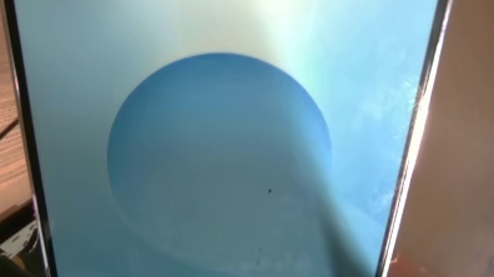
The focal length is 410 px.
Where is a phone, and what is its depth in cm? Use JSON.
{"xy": [225, 68], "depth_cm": 7.1}
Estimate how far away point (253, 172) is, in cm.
7.8
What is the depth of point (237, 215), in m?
0.08
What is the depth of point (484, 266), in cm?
91.4
